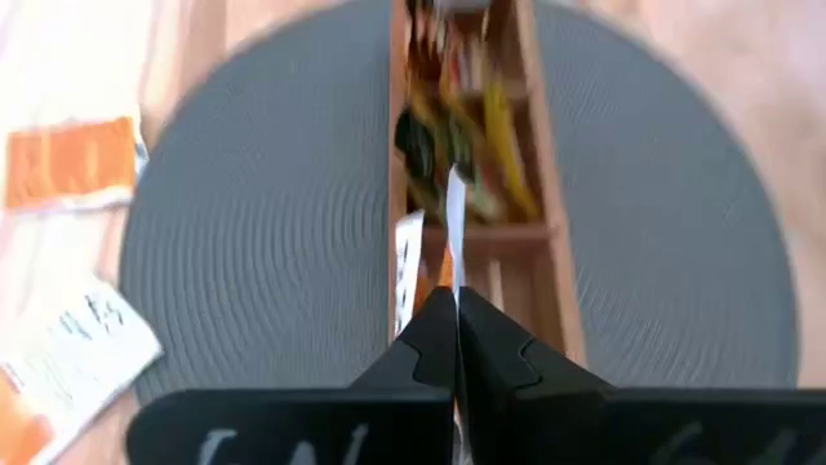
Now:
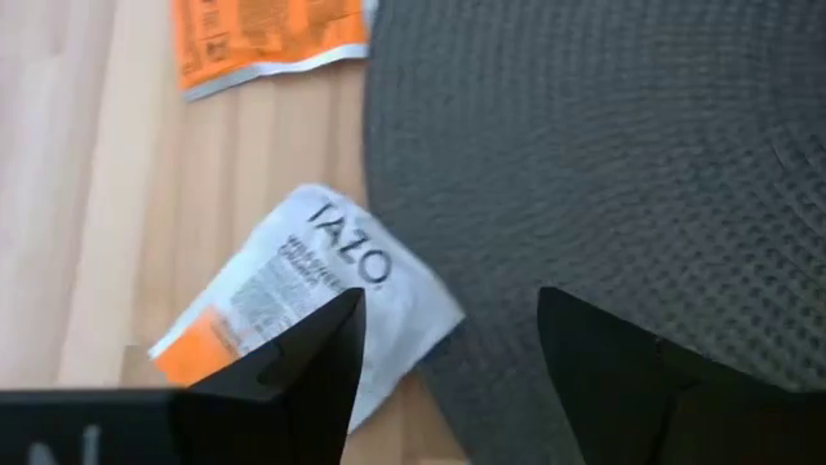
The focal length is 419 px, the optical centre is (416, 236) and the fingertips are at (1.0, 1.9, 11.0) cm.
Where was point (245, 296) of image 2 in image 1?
[29, 349]
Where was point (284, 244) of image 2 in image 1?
[62, 316]
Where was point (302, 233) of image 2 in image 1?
[73, 308]
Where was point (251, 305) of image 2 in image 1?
[31, 354]
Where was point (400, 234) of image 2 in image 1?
[133, 303]
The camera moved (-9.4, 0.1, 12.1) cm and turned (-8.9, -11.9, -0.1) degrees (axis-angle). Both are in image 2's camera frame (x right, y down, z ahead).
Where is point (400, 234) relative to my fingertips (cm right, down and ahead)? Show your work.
In image 1: (133, 303)
Lens distortion: small
With the camera's turn undone = (133, 303) rotated by (8.9, 11.9, 0.1) degrees = (248, 233)
Disparity in x = 248 - 400 = -152 px
Pixels from centre = 248 - 416 = -168 px
Depth = (focal length * move right - pixels from centre * move ahead) / disparity = (419 * (-9.4) - (-168) * 12.1) / (-152) = (-3938.6 - (-2032.8)) / (-152) = -1905.8 / (-152) = 12.5 cm
Right of the camera = (x - centre x) * depth / focal length = (400 - 416) * 12.5 / 419 = -0.5 cm
Down from the camera = (y - centre y) * depth / focal length = (234 - 236) * 12.5 / 419 = -0.1 cm
From the fingertips = (right, down, depth) - fingertips = (-0.5, -0.1, 12.5) - (1.0, 1.9, 11.0) = (-1.5, -2.0, 1.5) cm
Between the fingers? no
